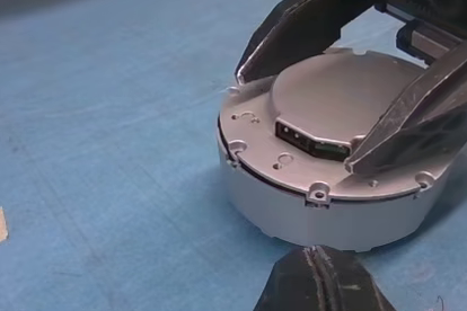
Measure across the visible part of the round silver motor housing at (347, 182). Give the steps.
True size ≈ 7.7 cm
Endpoints: (301, 62), (373, 247)
Apparent size = √((373 − 301)² + (247 − 62)²) = 199 px
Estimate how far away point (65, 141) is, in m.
0.24
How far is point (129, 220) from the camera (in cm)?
19.2
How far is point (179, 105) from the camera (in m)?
0.26
